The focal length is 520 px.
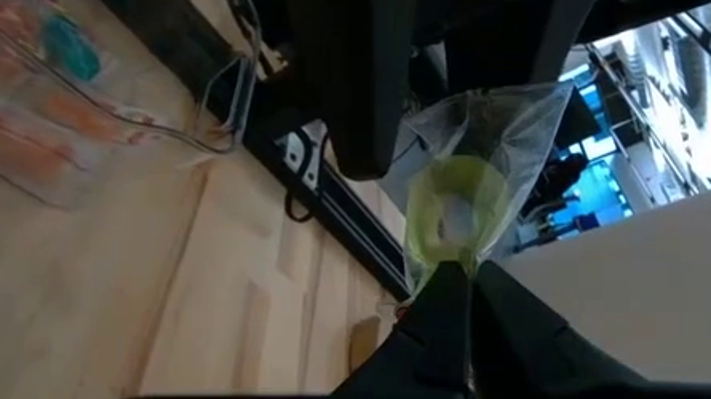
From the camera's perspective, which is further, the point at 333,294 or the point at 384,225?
the point at 384,225

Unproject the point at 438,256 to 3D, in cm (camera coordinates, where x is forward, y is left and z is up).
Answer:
(10.8, -1.8, -1.2)

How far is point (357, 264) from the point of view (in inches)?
24.10

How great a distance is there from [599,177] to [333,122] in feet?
15.397

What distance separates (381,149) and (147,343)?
276 mm

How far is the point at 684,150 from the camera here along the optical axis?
175.49 inches

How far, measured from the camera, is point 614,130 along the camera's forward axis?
451.8cm

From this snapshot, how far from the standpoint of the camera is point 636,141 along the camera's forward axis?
448.7 cm

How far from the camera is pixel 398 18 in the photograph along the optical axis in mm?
94

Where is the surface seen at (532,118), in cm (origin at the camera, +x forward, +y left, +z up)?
(11.5, -4.1, 1.8)

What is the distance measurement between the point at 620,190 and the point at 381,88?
4.817 metres

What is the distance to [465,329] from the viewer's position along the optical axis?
0.074 m

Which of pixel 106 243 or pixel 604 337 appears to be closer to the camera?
pixel 106 243

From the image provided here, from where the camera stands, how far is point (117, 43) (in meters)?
0.405

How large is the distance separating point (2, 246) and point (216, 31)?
0.944ft

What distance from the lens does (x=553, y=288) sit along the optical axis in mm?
437

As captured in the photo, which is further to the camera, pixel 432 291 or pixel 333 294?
pixel 333 294

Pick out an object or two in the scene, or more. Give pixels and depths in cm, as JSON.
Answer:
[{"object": "green wrapped candy", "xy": [446, 213], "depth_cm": 11.1}]
